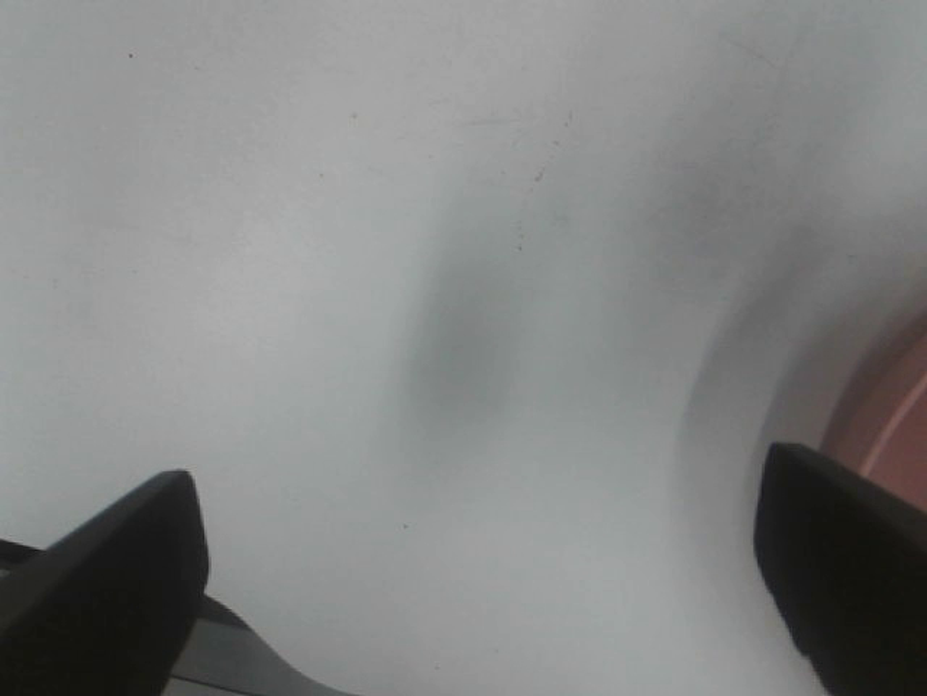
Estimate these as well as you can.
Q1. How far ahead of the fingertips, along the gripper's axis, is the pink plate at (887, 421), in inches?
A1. ~3.6 in

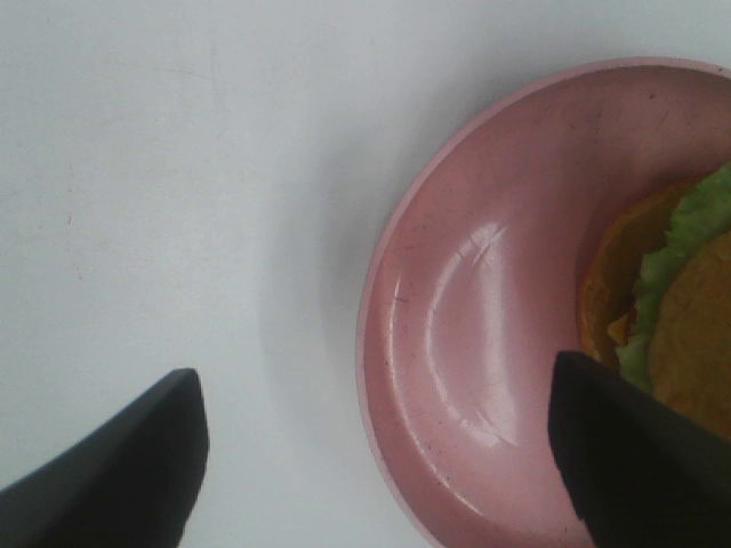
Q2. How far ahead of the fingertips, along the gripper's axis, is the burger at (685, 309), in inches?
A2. ~1.9 in

